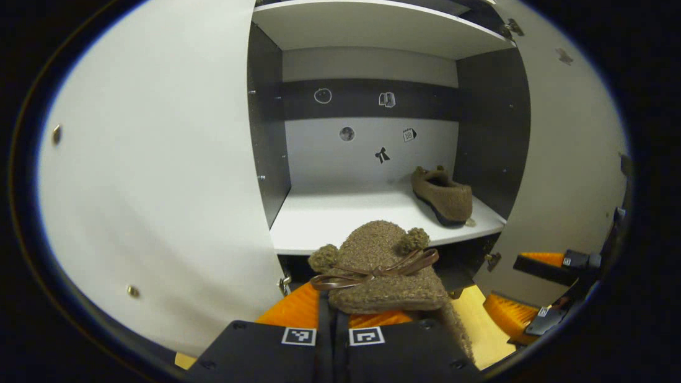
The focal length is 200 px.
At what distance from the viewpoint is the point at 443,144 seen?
1.697 feet

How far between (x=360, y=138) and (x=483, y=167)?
1.102ft

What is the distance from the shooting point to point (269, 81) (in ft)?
1.046

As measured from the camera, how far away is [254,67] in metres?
0.239

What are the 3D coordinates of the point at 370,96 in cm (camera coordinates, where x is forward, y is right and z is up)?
(45.3, 7.9, 27.7)

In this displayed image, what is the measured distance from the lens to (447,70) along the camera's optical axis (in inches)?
16.02

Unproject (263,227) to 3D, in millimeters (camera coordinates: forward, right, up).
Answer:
(268, -111, -59)

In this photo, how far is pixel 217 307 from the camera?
126mm

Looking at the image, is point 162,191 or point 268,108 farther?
point 268,108

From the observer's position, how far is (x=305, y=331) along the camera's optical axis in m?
0.067

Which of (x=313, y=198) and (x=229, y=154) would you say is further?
(x=313, y=198)

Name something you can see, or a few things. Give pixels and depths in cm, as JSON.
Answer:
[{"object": "cabinet shelf", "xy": [333, 217], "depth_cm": 39.3}]

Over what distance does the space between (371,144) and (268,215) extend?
33.7 cm

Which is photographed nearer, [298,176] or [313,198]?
[313,198]

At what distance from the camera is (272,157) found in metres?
0.379

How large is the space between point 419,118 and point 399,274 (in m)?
0.508

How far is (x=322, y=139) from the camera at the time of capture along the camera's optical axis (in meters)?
0.504

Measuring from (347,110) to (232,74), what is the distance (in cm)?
35.5
